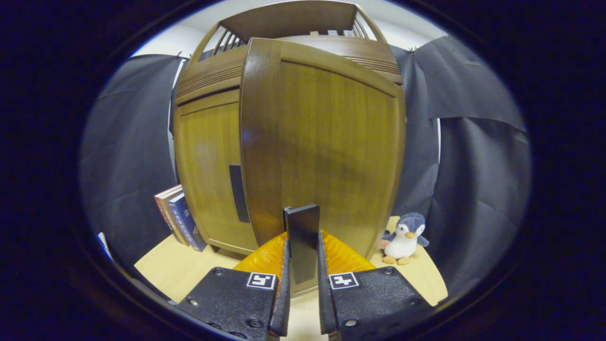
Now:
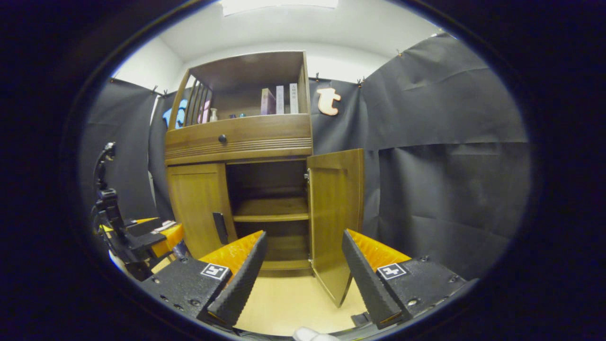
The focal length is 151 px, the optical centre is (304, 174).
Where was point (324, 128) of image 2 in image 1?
hidden
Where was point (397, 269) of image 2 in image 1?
on the gripper
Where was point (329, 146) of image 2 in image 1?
hidden
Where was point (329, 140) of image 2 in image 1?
hidden
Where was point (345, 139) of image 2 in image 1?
[406, 100]
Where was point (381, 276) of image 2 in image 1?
on the gripper
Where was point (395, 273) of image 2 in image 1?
on the gripper
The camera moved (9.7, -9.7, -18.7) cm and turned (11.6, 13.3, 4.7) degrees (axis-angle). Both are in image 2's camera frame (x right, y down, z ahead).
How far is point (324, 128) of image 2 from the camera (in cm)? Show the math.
Same point in image 1: hidden, so can't triangulate
Estimated depth ≈ 102.0 cm
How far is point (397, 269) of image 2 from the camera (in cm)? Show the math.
Same point in image 1: it moves with the camera, so can't triangulate
Estimated depth ≈ 6.1 cm
